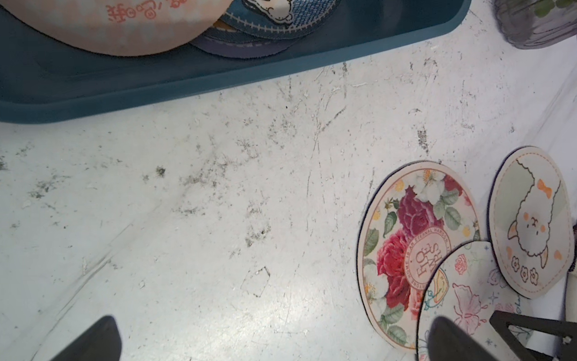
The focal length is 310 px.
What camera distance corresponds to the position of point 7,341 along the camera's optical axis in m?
0.181

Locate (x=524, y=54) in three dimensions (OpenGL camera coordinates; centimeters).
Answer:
(30.6, 15.4, -39.7)

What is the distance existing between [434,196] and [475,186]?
7.1 centimetres

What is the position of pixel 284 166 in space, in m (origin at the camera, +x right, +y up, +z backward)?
(-0.004, 0.012, -0.255)

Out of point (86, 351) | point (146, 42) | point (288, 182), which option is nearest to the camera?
point (86, 351)

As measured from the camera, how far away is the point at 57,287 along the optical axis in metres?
0.190

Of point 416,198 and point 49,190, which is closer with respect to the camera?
point 49,190

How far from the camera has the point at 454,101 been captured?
0.341m

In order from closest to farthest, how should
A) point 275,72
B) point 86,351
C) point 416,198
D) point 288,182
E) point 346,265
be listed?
1. point 86,351
2. point 275,72
3. point 288,182
4. point 346,265
5. point 416,198

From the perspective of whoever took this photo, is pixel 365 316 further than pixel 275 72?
Yes

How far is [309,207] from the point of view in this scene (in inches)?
10.45

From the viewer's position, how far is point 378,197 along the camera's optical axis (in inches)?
11.61

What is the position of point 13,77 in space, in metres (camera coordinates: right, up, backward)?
(-0.156, 0.055, -0.166)

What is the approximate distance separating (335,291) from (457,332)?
0.195 m

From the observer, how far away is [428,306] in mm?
327

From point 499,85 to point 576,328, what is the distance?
0.248 metres

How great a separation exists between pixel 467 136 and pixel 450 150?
0.108 ft

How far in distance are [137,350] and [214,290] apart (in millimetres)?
60

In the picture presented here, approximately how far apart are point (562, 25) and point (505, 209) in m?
0.199

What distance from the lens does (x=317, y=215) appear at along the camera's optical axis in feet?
0.882

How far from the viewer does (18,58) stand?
170 millimetres

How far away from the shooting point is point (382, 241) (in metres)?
0.299

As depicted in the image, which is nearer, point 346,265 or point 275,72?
point 275,72
